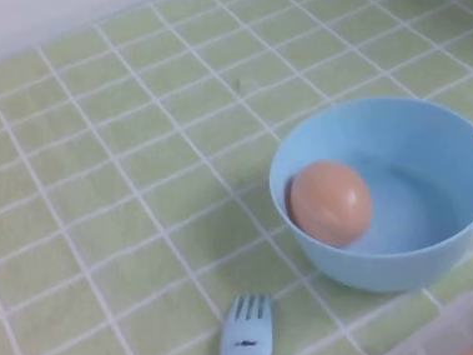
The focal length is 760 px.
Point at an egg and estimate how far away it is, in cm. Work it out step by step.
Location: (328, 194)
Edge pixels: (300, 172), (362, 234)
Apparent span = √((362 − 300)² + (234 − 172)²) = 88 px
Actual span ≈ 4.9 cm
Distance = focal length × actual span / apparent span = 760 × 4.9 / 88 = 42.3 cm
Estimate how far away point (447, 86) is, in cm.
53.8
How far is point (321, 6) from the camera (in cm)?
64.2
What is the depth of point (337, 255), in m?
0.376
